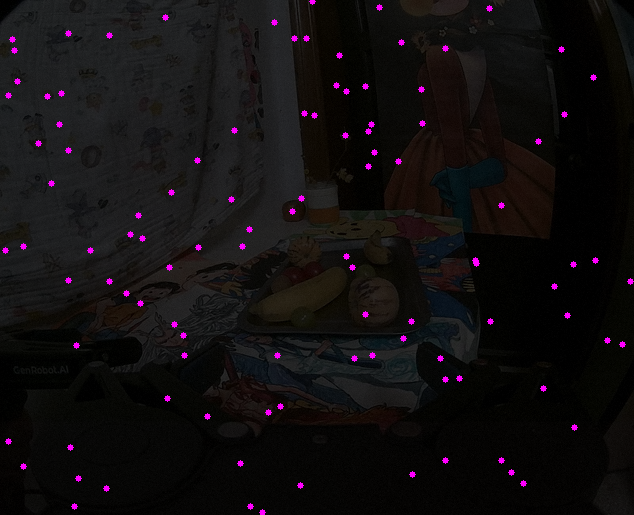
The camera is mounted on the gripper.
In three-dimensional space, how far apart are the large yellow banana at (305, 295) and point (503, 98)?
Around 895 millimetres

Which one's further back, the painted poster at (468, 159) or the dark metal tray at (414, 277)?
The painted poster

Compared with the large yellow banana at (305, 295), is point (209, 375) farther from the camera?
No

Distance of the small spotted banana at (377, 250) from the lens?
Around 436 millimetres

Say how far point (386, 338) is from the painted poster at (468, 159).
Around 796 millimetres

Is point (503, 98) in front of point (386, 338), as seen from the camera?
No

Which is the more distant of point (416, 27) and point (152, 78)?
Point (416, 27)

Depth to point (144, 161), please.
Around 410 millimetres

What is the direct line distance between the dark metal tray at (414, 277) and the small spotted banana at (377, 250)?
Around 91 millimetres

